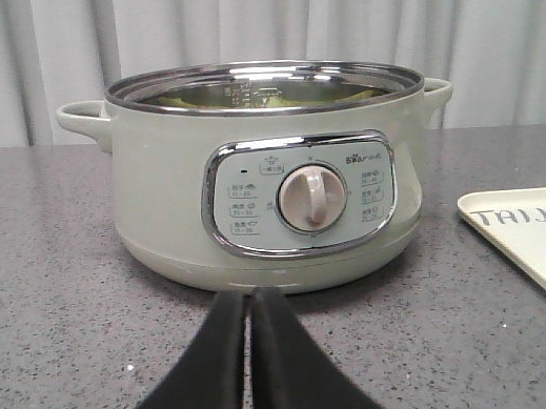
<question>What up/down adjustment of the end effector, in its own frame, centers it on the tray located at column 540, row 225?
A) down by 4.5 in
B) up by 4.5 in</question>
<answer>A</answer>
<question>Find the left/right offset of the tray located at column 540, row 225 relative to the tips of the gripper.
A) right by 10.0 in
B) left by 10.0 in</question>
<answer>A</answer>
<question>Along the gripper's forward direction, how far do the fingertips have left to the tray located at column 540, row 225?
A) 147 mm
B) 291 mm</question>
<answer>B</answer>
